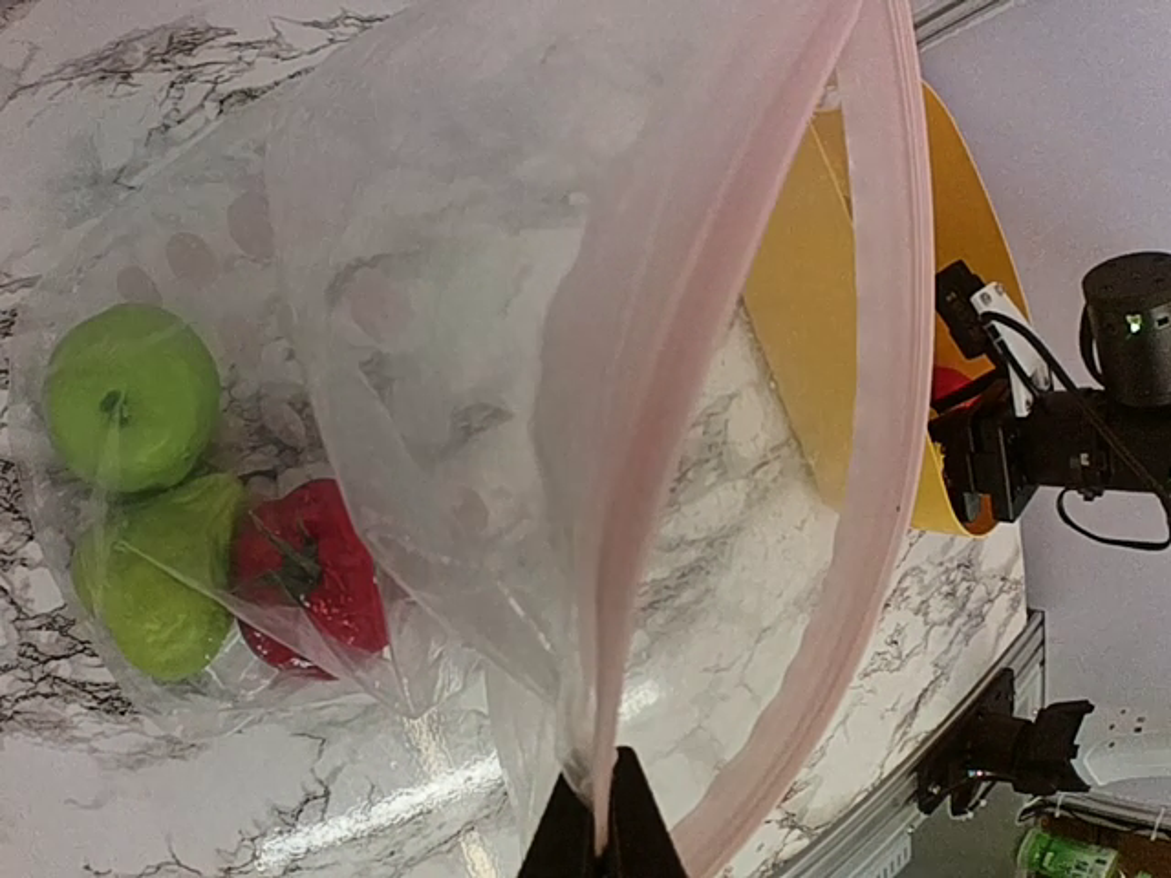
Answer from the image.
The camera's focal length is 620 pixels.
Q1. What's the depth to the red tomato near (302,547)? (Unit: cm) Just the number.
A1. 23.0

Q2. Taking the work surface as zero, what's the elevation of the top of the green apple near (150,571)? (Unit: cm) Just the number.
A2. 5.2

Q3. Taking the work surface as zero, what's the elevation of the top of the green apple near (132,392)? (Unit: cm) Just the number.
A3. 5.8

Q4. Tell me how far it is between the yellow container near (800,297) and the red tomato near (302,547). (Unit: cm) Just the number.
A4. 29.8

